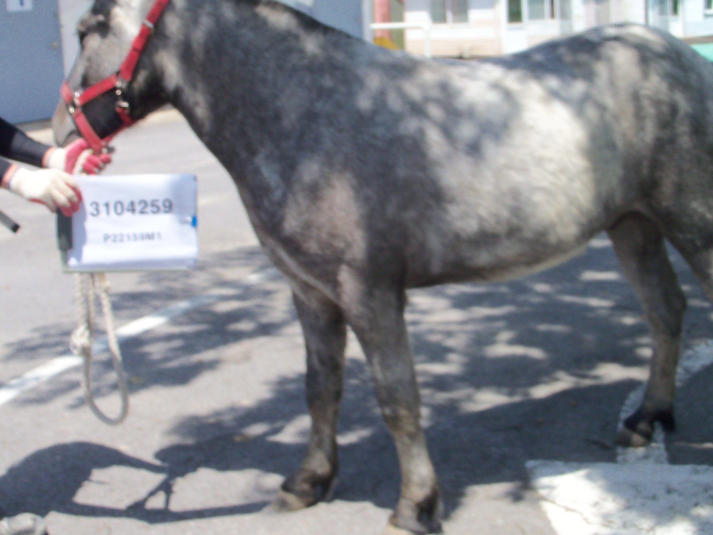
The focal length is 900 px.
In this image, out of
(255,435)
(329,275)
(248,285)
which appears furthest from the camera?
(248,285)

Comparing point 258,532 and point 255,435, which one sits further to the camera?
point 255,435

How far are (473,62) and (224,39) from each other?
93cm

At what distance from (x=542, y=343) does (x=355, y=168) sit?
266cm

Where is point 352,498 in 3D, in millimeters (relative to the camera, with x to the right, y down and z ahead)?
(-16, 932, 3662)

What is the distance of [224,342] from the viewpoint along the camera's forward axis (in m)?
5.52

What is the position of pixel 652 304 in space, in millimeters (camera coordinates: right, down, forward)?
(1305, 161, 4027)

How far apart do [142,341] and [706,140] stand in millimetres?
3492

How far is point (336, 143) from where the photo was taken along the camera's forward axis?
3.01 metres

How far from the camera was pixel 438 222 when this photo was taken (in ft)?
10.1

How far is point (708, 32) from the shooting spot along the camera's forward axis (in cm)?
3891

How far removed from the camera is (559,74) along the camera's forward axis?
3.38m

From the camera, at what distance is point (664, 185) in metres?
3.51

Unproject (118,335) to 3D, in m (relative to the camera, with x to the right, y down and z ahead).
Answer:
(-1.50, 0.43, 5.66)

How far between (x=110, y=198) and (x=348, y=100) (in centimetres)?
89

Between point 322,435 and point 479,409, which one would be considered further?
point 479,409

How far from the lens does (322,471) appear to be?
143 inches

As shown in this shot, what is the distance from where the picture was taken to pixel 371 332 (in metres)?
3.13

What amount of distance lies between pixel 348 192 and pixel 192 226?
0.58 meters

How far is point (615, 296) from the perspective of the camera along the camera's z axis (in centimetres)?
615

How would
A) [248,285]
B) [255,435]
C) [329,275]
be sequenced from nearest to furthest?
[329,275] < [255,435] < [248,285]

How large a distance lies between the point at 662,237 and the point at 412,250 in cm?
149

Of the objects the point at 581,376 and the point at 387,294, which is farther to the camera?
the point at 581,376
